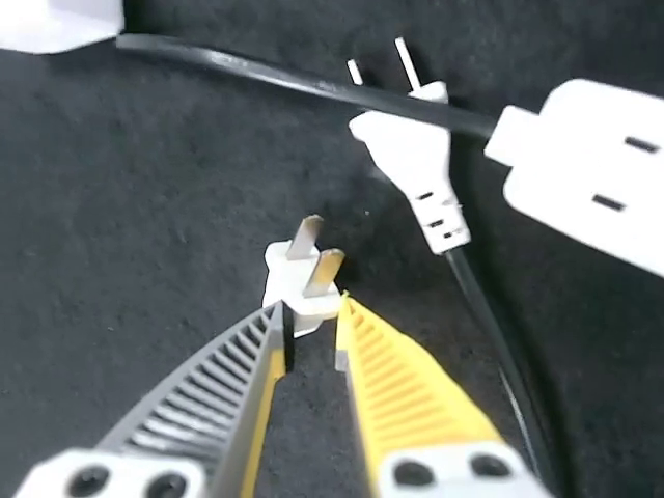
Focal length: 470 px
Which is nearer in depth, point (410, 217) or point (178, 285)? point (410, 217)
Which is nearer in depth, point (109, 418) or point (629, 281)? point (629, 281)
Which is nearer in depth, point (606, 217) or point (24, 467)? point (606, 217)
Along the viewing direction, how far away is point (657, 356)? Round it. about 11 cm
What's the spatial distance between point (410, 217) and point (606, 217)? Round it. about 5 cm
